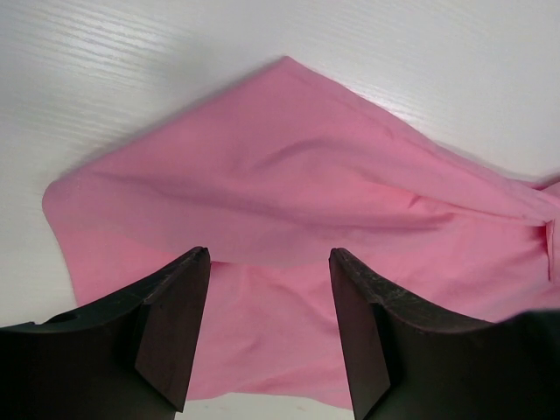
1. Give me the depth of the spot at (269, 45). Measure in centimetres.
21.7 cm
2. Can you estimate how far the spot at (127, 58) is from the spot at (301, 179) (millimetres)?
136 mm
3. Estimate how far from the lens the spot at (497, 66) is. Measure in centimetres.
26.6 cm
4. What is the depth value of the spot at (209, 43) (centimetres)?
20.7 cm
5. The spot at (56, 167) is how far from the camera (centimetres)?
21.1 cm
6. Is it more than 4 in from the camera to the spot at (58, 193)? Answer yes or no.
yes
